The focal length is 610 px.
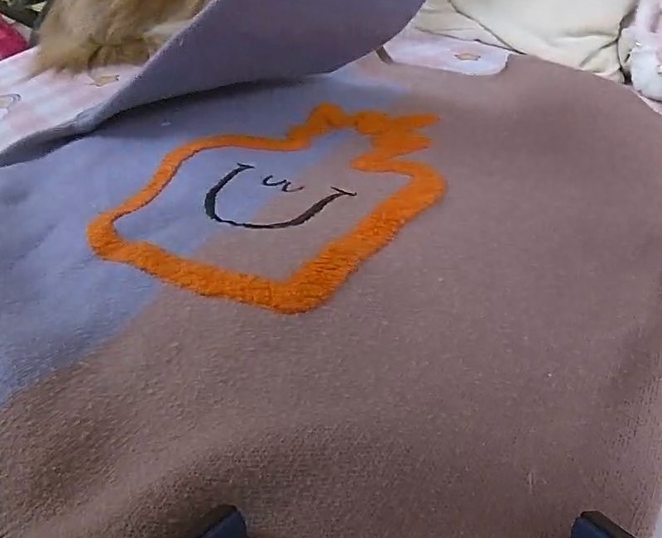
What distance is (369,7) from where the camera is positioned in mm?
317

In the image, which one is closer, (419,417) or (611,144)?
(419,417)

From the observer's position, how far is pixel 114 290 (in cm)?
23.9

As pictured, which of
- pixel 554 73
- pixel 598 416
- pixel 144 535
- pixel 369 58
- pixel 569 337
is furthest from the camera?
pixel 369 58

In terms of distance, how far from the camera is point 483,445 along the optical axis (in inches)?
6.54

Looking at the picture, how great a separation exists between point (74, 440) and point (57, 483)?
1.7cm

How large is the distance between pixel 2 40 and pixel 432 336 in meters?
2.773

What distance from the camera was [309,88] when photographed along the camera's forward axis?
400mm

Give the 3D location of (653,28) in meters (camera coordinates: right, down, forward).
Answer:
(0.230, -0.190, 0.394)

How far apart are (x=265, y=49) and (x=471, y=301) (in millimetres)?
201

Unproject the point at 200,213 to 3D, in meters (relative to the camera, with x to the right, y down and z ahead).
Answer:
(-0.060, -0.026, 0.279)

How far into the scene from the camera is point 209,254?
25.2 cm

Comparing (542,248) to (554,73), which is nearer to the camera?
(542,248)

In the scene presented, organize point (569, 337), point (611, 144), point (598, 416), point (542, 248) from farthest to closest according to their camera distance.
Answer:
point (611, 144)
point (542, 248)
point (569, 337)
point (598, 416)

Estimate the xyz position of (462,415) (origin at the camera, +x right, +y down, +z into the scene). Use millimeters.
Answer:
(38, 43, 175)

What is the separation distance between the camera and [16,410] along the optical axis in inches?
7.40

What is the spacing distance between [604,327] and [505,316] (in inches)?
1.42

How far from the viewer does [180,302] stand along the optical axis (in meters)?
0.229

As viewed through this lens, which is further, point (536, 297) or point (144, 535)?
point (536, 297)

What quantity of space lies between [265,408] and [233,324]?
0.041m

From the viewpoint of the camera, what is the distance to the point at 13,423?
0.183 metres

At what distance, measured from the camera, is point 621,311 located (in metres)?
0.208

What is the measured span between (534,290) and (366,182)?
0.336 feet
